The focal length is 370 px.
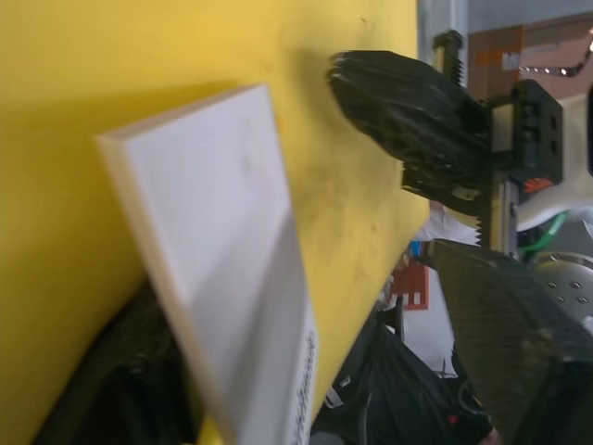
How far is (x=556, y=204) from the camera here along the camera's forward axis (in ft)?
0.500

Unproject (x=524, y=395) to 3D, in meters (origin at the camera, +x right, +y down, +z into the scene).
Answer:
(0.037, 0.028, 0.060)

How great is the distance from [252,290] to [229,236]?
0.012 metres

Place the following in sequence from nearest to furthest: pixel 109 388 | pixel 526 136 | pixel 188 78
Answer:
pixel 109 388, pixel 188 78, pixel 526 136

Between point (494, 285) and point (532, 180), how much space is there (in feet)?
0.300

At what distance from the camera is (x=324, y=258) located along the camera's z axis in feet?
0.435

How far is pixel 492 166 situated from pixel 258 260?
11.2cm

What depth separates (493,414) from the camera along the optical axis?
0.220ft

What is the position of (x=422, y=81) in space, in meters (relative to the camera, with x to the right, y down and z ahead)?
(0.039, -0.045, 0.114)

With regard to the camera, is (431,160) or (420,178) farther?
(420,178)

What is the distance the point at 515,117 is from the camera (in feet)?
0.444

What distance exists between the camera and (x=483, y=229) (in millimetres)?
148

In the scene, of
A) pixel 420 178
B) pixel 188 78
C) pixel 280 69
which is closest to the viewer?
pixel 188 78

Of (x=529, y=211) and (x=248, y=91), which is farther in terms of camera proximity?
(x=529, y=211)

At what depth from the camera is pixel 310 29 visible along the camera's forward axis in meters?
0.121

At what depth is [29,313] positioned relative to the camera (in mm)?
56

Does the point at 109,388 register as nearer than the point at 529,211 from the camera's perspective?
Yes

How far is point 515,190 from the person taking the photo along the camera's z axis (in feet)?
0.462

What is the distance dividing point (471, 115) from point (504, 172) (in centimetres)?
2.6

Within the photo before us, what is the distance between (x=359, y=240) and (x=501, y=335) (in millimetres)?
101

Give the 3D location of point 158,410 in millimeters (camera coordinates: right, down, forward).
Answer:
(-22, 29, 58)

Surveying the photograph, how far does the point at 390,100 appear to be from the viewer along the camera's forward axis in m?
0.110

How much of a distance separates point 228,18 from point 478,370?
3.71 inches
